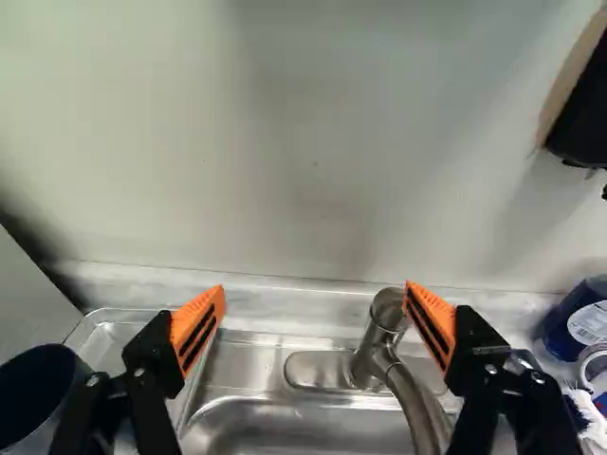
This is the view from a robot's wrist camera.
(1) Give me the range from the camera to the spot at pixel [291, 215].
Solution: About 31.8cm.
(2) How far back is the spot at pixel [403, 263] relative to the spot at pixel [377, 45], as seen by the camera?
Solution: 16.7cm.
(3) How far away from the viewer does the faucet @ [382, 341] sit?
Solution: Maybe 27.2cm.
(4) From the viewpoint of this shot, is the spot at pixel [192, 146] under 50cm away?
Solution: Yes
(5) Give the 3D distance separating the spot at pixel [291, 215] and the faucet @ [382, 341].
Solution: Close to 19.7cm.
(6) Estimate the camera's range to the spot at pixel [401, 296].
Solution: It's about 24.2cm away.
